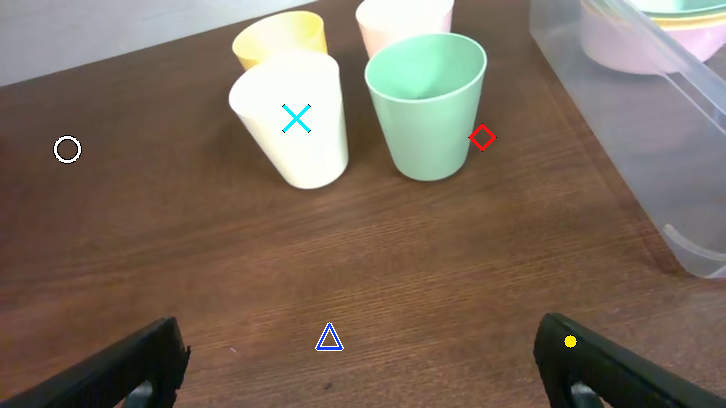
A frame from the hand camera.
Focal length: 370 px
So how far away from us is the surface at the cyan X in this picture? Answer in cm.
Relative to the camera, the surface at the cyan X sits at a depth of 23.5 centimetres.
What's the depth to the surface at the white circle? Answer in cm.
The distance from the camera to the surface at the white circle is 41.5 centimetres.
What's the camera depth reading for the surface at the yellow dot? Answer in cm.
Measured from the camera, the surface at the yellow dot is 8.1 centimetres away.
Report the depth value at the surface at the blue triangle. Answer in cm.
The z-distance from the camera to the surface at the blue triangle is 22.2 centimetres.
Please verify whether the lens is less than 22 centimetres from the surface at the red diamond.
No
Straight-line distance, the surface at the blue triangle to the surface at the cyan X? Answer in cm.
The surface at the blue triangle and the surface at the cyan X are 13.7 centimetres apart.
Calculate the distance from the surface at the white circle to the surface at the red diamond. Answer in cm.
A straight line from the surface at the white circle to the surface at the red diamond would be 45.0 centimetres long.
